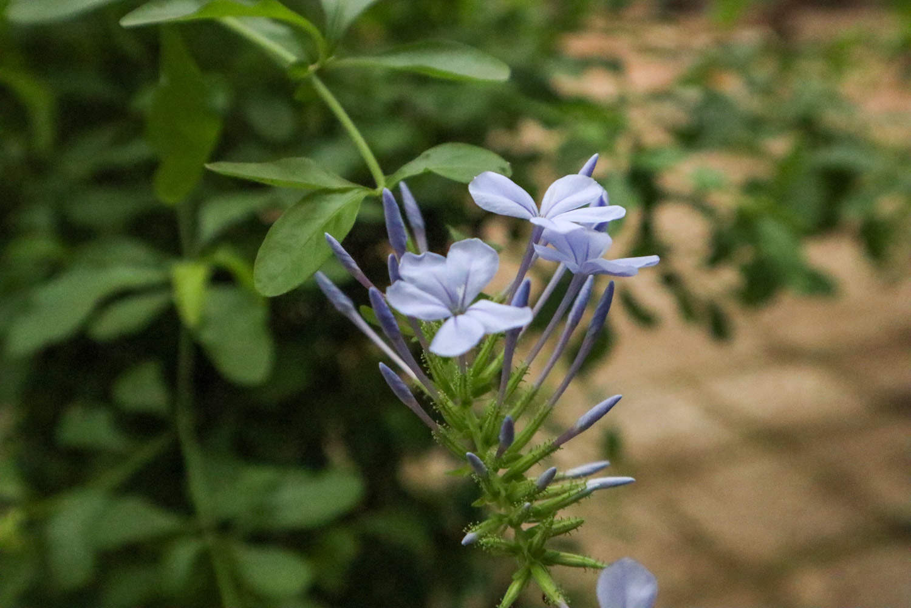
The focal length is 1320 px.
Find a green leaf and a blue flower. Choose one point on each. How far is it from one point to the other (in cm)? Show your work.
Green leaf: pixel (435, 60), depth ~ 26.3 cm
Blue flower: pixel (552, 202), depth ~ 21.7 cm
Offset across the image ~ 3.8 cm
Depth offset = 26.3 - 21.7 = 4.6 cm
Distance = sqrt(offset across the image**2 + depth offset**2) = sqrt(3.8**2 + 4.6**2) = 6.0 cm
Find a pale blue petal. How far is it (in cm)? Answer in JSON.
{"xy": [593, 214], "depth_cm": 21.0}
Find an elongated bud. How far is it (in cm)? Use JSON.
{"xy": [588, 419], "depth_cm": 21.8}
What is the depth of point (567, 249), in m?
0.213
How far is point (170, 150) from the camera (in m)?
0.293
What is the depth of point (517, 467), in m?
0.225
